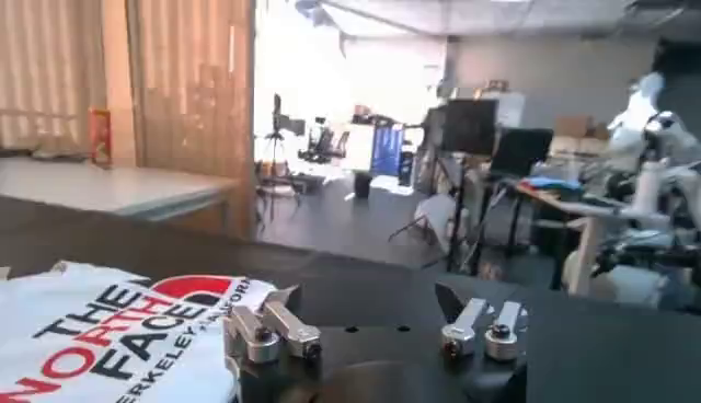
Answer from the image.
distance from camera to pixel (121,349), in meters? Roughly 0.294 m.
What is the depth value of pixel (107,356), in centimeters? Roughly 28.5 cm.
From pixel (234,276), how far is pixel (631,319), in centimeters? Roughly 47.2 cm.
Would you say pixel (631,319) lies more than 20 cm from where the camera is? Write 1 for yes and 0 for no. 1
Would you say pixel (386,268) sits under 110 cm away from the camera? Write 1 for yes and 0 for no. 1
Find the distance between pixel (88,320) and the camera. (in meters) Roughly 0.325 m.
